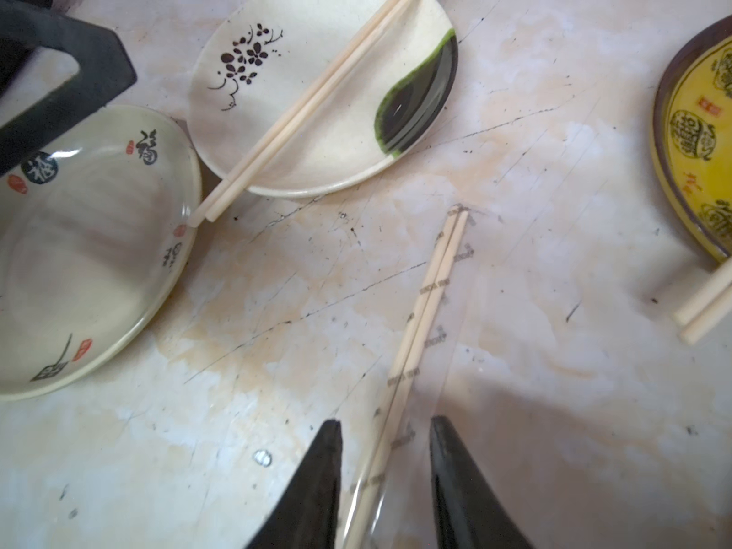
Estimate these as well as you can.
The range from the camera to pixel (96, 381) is 6 inches.
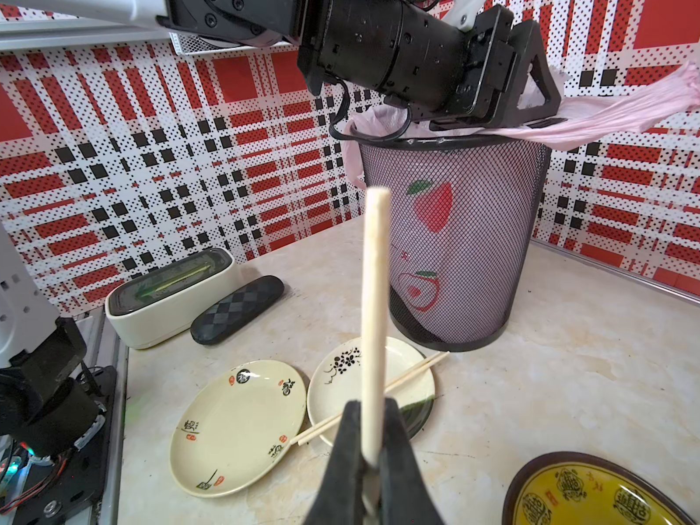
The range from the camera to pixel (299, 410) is 14 inches.
